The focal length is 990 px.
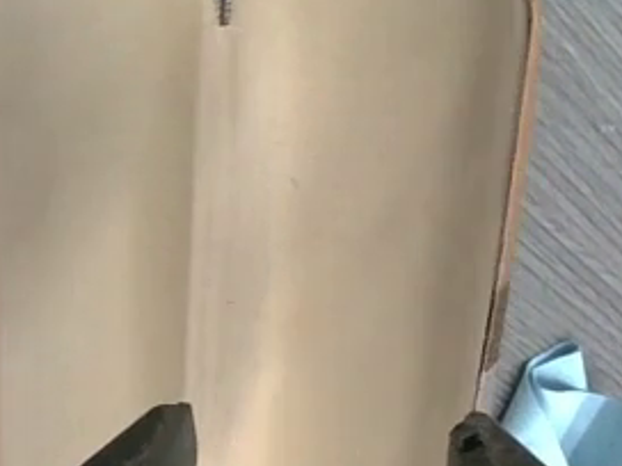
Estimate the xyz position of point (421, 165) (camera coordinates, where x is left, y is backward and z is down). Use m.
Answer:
(-0.021, -0.189, -0.012)

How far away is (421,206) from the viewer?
190 millimetres

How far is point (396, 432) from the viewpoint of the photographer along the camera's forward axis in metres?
0.196

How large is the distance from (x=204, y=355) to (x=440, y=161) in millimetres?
64

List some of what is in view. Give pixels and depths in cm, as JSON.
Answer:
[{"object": "open case", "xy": [337, 163], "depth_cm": 19.6}]

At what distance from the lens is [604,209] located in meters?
0.270

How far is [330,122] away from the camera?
0.195 m

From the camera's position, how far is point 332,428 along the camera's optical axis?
202mm

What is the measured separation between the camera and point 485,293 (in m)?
0.187

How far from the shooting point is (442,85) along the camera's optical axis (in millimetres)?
185

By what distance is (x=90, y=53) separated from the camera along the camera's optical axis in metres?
0.178

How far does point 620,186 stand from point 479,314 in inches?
4.04

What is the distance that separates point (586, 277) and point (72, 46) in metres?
0.161

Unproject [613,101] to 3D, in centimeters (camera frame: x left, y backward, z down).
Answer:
(-8.0, -26.1, -3.4)

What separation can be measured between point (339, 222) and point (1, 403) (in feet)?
0.239
